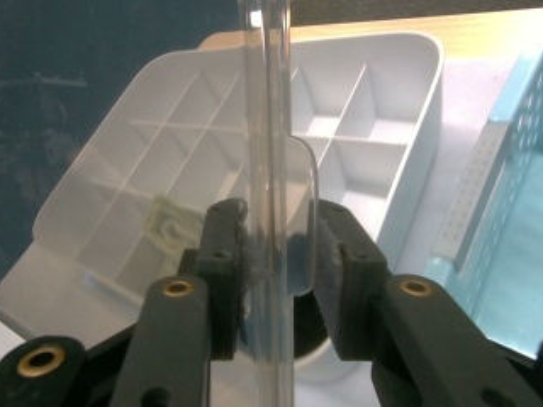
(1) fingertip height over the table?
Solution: 16 cm
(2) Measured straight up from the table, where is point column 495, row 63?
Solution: 0 cm
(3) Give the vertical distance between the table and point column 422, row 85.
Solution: 3 cm
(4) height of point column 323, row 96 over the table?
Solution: 2 cm
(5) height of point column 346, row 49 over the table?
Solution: 7 cm
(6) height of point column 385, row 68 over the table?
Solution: 5 cm
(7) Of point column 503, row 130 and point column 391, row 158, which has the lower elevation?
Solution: point column 391, row 158
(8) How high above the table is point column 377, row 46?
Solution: 7 cm
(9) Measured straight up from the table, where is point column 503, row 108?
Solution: 8 cm
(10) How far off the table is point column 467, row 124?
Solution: 0 cm
